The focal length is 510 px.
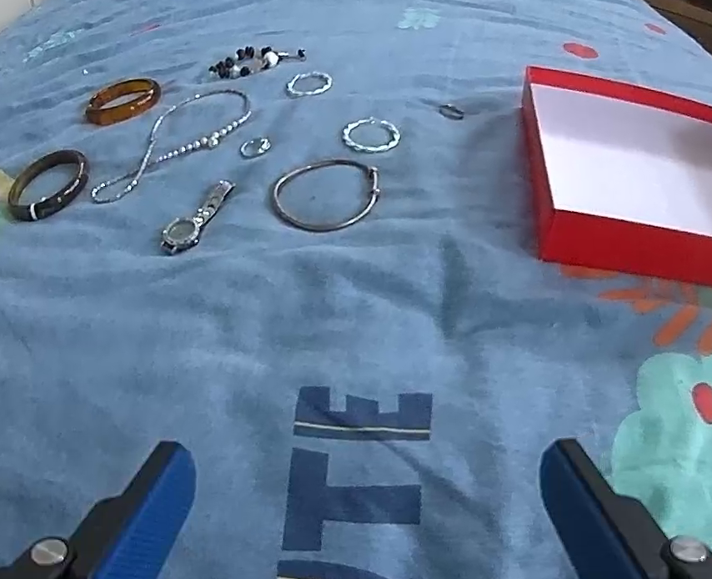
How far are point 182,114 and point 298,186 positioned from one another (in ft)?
0.517

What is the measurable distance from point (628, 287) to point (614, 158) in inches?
5.90

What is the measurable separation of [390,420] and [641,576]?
0.529 ft

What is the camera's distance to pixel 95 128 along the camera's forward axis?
0.400m

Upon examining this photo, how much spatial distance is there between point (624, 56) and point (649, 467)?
1.779 ft

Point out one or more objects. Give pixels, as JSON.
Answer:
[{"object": "twisted ring", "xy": [371, 134]}, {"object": "small ring", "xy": [254, 147]}, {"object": "thin silver bangle", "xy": [327, 195]}]

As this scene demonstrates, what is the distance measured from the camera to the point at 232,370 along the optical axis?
0.238m

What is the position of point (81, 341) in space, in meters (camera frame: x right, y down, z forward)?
(-0.150, 0.027, 0.250)

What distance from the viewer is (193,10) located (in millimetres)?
612

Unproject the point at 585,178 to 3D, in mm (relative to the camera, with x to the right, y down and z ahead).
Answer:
(165, -82, 338)

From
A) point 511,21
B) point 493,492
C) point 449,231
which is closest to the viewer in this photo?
point 493,492

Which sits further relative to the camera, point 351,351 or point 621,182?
point 621,182

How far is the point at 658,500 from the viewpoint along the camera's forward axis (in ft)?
0.595

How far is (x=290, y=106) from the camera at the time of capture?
1.307ft

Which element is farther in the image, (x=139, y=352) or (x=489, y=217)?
(x=489, y=217)

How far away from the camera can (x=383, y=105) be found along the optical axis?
1.294 ft

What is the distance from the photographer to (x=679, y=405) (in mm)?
211

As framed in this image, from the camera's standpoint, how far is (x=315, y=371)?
0.777 ft
